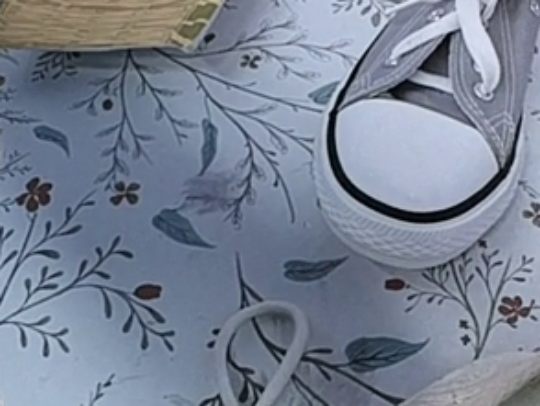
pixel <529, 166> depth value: 0.279 meters
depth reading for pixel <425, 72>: 0.262 meters
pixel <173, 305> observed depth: 0.247 meters
